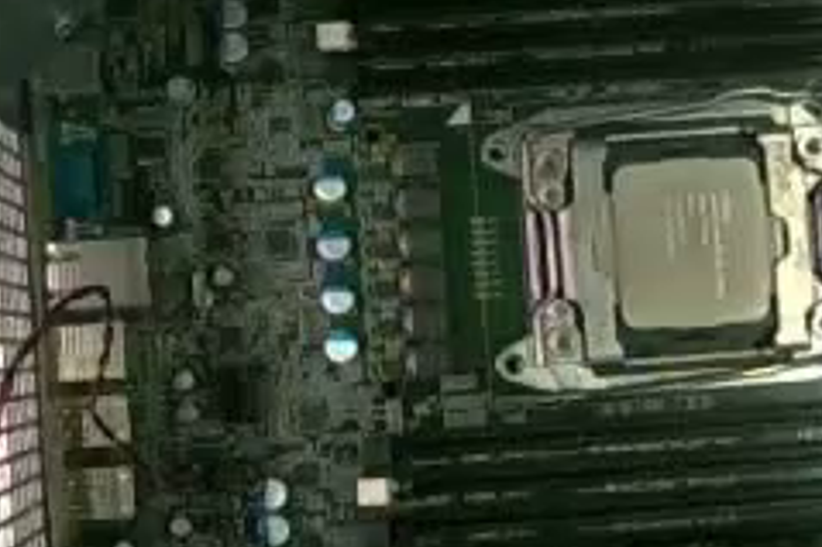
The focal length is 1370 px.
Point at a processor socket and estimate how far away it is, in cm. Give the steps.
Pixel: (682, 221)
Edges: (670, 108), (689, 376)
Size in the image = sqrt((689 - 670)^2 + (376 - 108)^2) = 269 px
Actual size: about 7.0 cm
Depth = focal length * actual size / size in the image = 1370 * 7.0 / 269 = 35.7 cm
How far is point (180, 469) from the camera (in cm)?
35.4
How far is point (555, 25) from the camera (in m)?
0.360
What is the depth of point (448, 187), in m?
0.360
